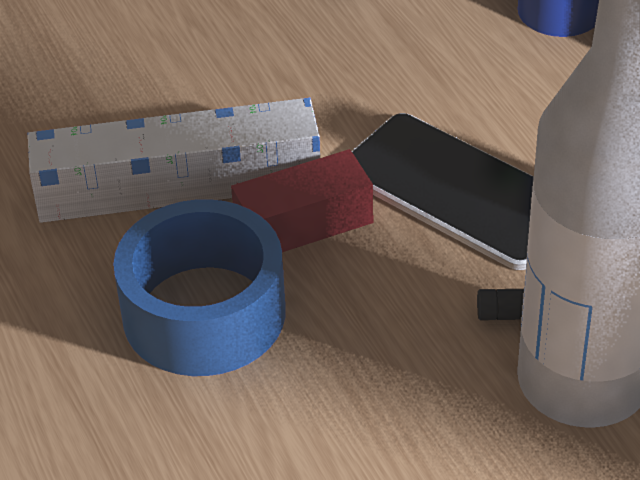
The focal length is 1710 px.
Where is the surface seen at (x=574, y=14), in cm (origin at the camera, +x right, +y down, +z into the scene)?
(17.6, -15.6, 118.0)

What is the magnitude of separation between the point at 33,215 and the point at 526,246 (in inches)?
12.25

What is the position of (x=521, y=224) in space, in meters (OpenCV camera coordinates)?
(0.124, -0.010, 1.054)

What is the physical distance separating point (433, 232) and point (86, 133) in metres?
0.226

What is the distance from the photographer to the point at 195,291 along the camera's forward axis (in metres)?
1.033

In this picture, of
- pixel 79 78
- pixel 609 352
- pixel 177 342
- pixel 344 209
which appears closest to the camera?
pixel 609 352

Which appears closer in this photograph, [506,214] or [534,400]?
[534,400]

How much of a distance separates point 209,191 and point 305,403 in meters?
0.177

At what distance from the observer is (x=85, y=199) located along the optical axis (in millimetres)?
1070

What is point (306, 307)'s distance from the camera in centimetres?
102.2

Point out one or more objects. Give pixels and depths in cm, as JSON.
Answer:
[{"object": "box", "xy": [166, 157], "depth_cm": 105.5}, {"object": "phone", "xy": [450, 186], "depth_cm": 107.9}]

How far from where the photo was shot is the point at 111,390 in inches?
38.62

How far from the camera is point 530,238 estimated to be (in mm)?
894

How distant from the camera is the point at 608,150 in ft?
2.670

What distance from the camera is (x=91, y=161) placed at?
41.43 inches

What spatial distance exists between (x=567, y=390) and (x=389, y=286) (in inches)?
5.73

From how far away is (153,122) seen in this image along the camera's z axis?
107.6cm

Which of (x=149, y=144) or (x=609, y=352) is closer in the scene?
(x=609, y=352)
